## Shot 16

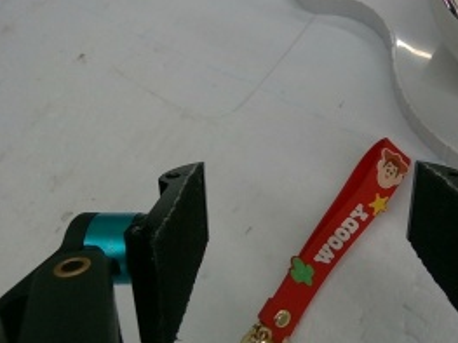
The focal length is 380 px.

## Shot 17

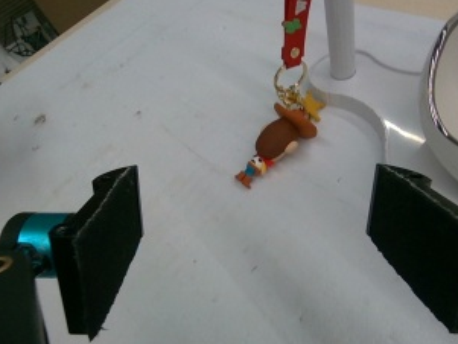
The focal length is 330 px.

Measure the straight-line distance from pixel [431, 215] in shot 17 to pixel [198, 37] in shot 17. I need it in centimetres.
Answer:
38.8 centimeters
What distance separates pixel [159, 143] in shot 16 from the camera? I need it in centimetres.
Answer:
24.9 centimeters
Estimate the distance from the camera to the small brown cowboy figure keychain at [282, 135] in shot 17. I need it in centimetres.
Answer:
25.0 centimeters
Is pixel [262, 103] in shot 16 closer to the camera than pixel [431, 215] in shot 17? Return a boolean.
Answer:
False
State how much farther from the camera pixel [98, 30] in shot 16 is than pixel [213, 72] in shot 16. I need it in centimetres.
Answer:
7.5 centimeters
